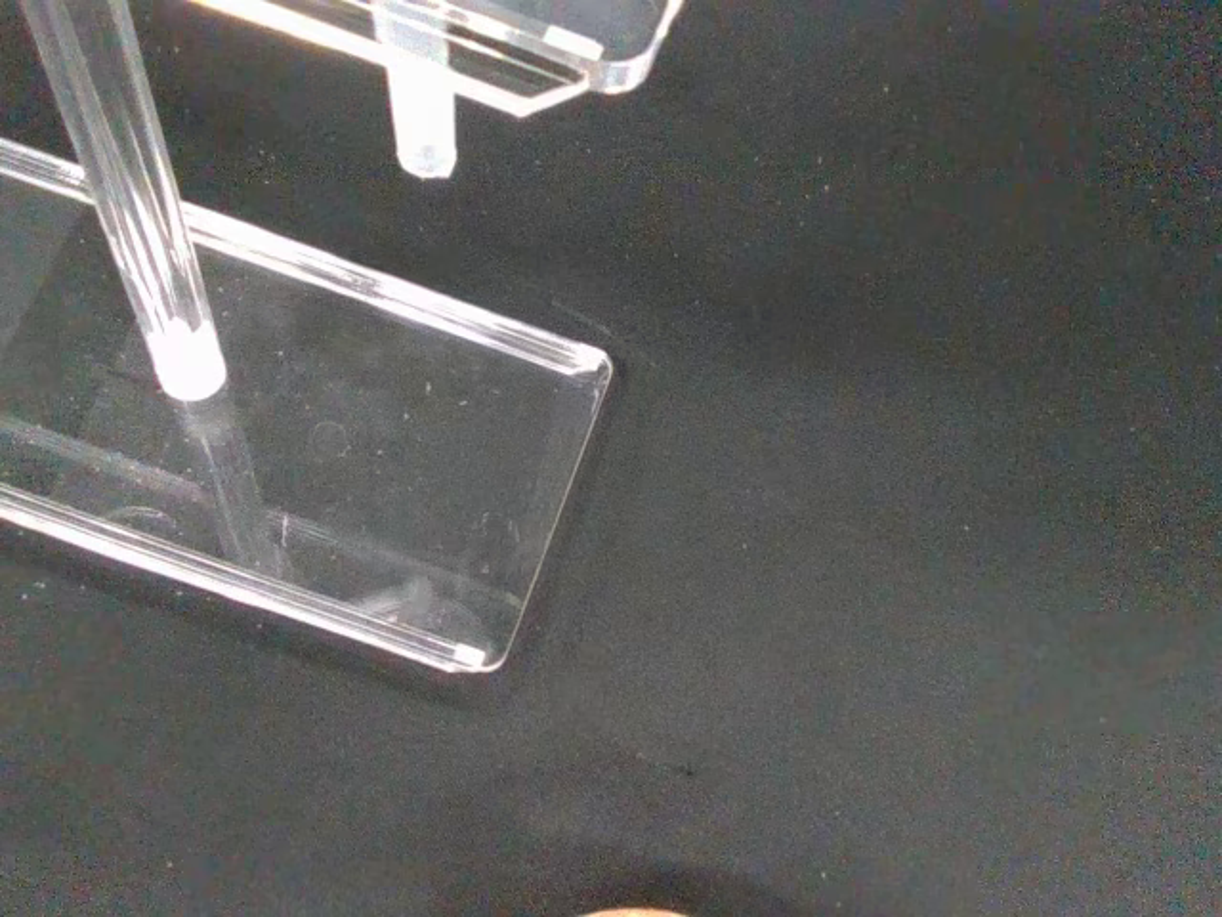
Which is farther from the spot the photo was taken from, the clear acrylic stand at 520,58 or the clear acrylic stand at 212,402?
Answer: The clear acrylic stand at 212,402
